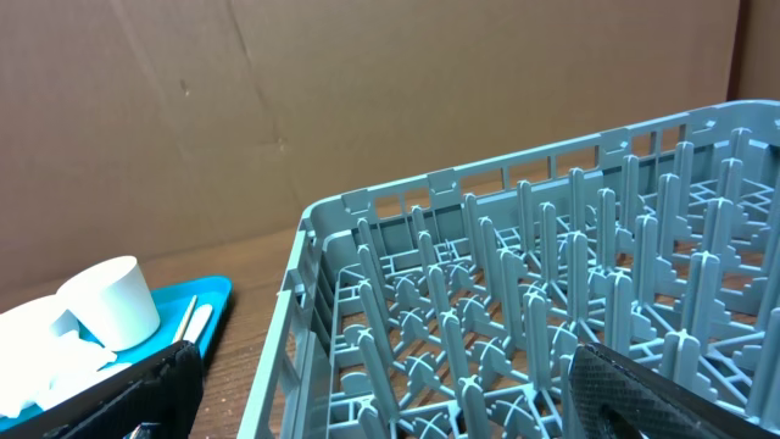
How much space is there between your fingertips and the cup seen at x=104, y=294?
Approximately 408 mm
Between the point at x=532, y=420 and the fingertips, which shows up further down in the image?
The point at x=532, y=420
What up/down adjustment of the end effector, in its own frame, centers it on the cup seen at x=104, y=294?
159 mm down
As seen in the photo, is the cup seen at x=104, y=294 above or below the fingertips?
Above
